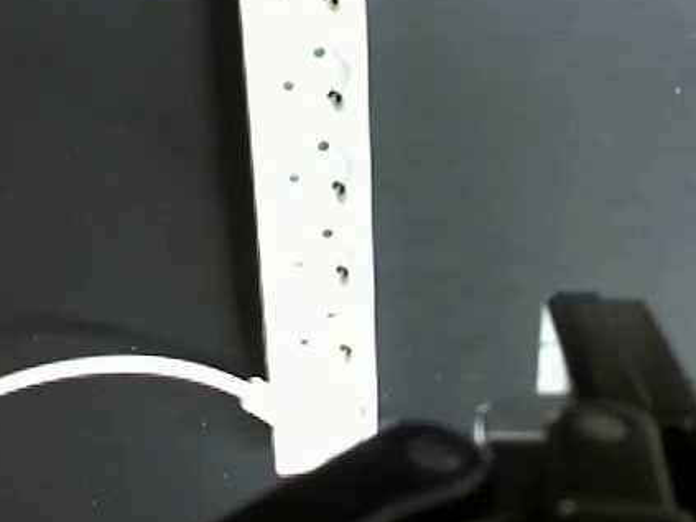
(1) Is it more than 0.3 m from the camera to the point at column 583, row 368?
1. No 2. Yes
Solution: 1
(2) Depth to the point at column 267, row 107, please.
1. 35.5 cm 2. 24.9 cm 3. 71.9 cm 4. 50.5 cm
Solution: 4
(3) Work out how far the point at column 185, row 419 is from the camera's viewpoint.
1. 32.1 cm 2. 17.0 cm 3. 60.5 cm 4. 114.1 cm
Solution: 3
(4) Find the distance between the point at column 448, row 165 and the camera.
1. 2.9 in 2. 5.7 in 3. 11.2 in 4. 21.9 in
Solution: 4
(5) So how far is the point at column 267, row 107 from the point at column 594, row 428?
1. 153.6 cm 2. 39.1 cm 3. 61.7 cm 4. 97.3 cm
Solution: 2
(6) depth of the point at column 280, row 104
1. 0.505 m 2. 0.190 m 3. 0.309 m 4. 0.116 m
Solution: 1
